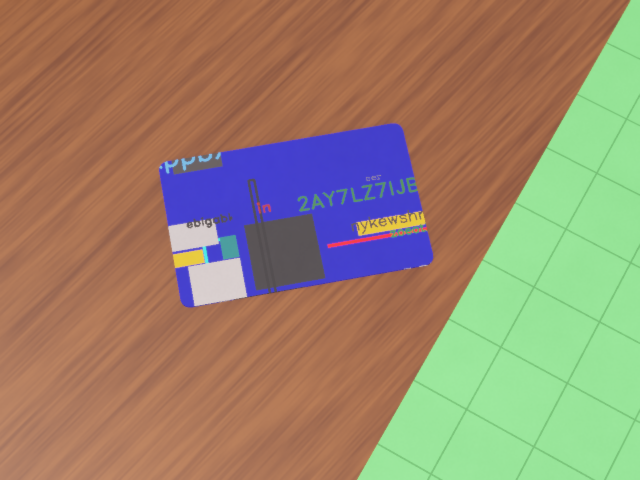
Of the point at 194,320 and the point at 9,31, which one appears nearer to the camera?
the point at 194,320

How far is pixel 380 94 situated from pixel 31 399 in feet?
0.52

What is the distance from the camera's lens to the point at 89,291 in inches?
17.67

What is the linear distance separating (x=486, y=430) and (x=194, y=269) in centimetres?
11.0

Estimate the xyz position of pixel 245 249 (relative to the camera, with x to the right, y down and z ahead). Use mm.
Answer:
(-25, 3, 454)

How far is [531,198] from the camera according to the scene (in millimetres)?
463

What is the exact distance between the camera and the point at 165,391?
0.44m

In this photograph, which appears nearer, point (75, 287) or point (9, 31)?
point (75, 287)

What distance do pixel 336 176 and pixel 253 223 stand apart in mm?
33

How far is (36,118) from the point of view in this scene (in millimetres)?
472

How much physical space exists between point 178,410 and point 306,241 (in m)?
0.07

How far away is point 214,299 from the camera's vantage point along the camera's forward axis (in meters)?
0.45

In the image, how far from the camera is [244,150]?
1.535 feet

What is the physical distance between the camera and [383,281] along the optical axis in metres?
0.45

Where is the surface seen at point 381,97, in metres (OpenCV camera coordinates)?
(0.022, -0.050, 0.477)

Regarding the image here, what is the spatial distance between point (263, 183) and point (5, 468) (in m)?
0.13

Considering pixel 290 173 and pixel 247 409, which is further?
pixel 290 173

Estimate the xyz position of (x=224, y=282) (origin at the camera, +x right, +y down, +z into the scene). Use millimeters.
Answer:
(-32, 14, 450)

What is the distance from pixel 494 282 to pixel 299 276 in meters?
0.07

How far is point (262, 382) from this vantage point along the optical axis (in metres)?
0.44

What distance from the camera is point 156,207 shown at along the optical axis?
0.46m
